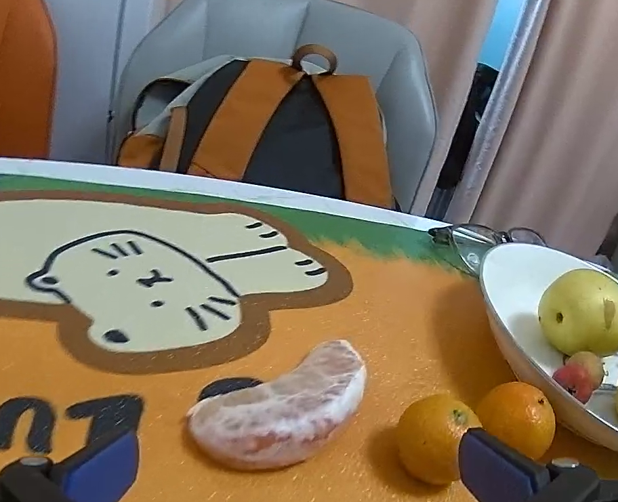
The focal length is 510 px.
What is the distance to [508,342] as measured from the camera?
0.250m

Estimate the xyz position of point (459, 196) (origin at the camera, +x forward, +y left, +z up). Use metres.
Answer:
(1.683, -0.515, 0.197)

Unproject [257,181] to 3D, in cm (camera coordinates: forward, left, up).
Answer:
(59.9, 6.1, 8.4)

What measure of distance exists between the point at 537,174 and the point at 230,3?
1306 mm

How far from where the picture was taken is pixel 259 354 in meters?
0.250

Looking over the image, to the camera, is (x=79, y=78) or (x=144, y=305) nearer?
(x=144, y=305)

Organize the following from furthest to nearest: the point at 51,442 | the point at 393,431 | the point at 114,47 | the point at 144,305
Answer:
1. the point at 114,47
2. the point at 144,305
3. the point at 393,431
4. the point at 51,442

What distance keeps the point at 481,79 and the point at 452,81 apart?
0.638ft

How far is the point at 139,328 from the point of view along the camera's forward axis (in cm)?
24.4

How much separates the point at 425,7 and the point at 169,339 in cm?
138.8

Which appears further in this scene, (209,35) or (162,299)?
(209,35)

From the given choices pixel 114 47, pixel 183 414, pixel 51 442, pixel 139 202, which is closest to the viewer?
pixel 51 442

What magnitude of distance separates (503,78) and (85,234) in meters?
1.518

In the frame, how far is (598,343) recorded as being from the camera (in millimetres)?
275

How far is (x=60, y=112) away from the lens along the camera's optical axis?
34.63 inches

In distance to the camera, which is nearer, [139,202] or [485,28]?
[139,202]

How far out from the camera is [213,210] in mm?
369

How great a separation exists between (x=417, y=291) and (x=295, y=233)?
0.317ft

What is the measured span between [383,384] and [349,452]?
52 mm

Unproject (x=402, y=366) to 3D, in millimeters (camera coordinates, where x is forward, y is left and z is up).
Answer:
(269, -52, -63)

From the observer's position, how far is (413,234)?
41.6 centimetres

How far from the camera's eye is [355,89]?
0.674 metres

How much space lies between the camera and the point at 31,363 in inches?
8.03
